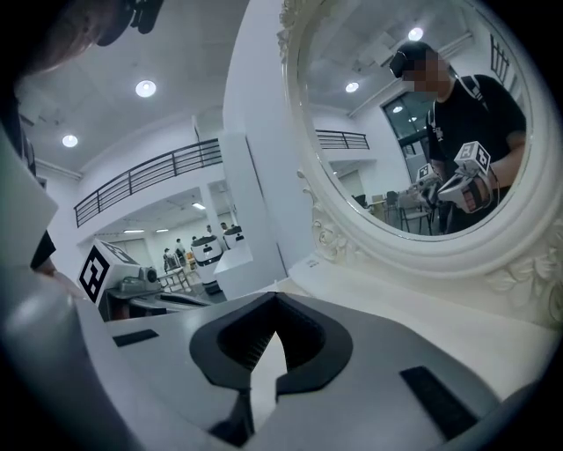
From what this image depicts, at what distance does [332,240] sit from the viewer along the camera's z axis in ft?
1.207

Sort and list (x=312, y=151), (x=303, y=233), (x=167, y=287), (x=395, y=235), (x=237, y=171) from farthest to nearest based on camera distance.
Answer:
1. (x=167, y=287)
2. (x=237, y=171)
3. (x=303, y=233)
4. (x=312, y=151)
5. (x=395, y=235)

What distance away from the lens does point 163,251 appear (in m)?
3.597

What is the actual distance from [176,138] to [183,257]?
3588 millimetres

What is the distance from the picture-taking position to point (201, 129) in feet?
10.408

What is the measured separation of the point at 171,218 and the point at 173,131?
2.809 meters

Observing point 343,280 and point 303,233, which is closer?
point 343,280

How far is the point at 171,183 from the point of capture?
107.79 inches

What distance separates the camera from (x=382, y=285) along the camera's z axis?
9.14 inches

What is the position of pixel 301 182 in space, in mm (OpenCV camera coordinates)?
(69, -146, 433)

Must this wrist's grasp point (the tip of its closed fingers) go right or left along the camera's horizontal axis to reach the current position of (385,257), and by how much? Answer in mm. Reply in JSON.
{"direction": "right", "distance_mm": 211}

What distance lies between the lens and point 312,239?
0.547m

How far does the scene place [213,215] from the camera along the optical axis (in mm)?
3038

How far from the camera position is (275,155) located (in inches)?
24.52

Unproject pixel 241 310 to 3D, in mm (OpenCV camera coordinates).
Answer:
(-26, 55, 76)

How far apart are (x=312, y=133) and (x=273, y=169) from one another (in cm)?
41.1

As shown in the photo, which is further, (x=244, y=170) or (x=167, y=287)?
(x=167, y=287)

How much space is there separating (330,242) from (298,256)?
43.1 centimetres

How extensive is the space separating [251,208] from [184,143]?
12.862ft

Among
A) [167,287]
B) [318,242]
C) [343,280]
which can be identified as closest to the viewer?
[343,280]

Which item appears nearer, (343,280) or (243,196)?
(343,280)

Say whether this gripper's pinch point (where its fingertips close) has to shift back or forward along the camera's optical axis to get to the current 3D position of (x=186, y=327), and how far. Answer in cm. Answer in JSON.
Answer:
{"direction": "back", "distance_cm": 6.1}

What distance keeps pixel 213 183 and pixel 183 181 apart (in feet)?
2.579

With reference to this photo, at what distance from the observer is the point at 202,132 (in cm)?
318.9

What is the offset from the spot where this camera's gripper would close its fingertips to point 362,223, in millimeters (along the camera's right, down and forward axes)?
(188, -59, 160)

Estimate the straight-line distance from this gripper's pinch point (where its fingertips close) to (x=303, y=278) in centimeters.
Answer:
31.3

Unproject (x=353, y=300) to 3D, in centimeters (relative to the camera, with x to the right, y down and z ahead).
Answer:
(14.8, 15.3, 23.2)
